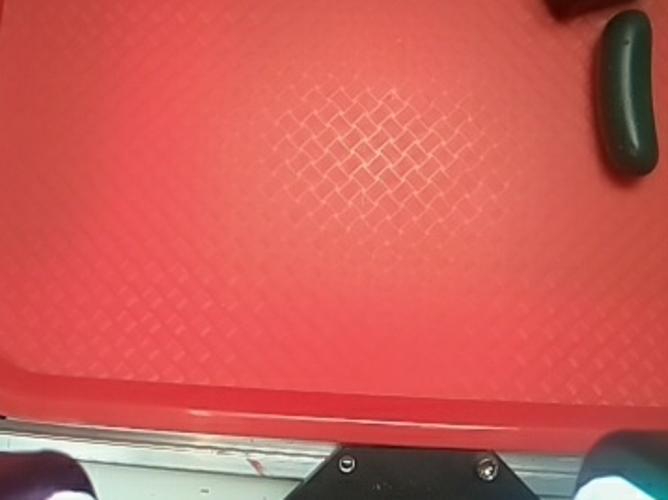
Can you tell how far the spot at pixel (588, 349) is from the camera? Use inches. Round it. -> 11in
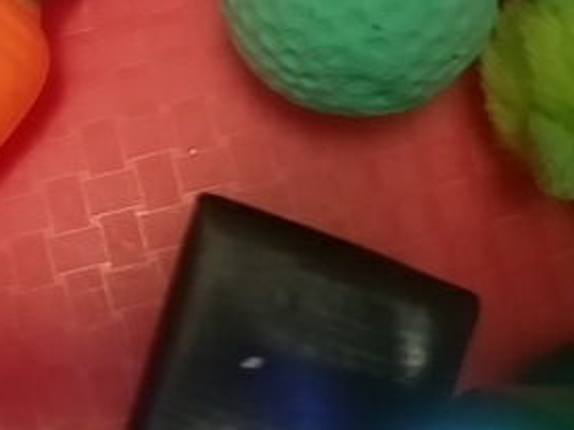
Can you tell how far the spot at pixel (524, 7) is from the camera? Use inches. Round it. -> 4in
